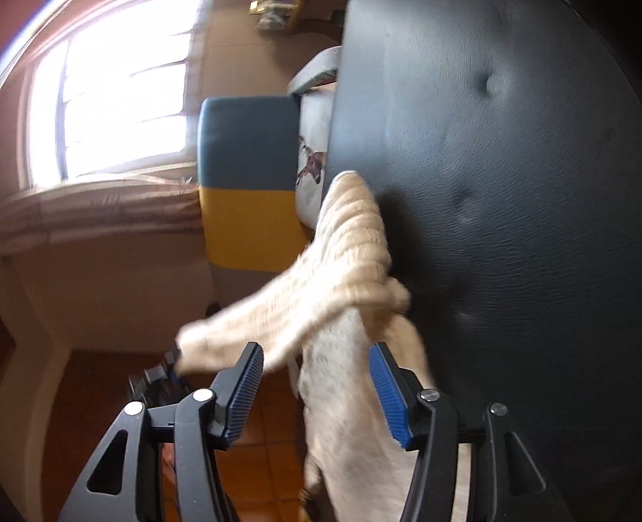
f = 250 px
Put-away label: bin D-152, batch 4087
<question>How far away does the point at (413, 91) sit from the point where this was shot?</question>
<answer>14.3 centimetres</answer>
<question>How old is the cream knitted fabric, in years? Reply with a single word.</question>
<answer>Unknown</answer>
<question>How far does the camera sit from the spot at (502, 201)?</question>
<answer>9.5 centimetres</answer>
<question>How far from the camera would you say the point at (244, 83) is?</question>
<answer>82.1 centimetres</answer>
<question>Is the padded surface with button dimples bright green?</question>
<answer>No, the padded surface is black.</answer>
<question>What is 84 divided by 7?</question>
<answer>84 divided by 7 is 12.</answer>
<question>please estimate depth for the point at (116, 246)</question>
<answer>110.1 centimetres</answer>
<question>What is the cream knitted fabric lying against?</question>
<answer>The cream knitted fabric is against the black padded surface.</answer>
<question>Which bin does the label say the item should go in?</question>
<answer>The label says it should go in bin D-152.</answer>
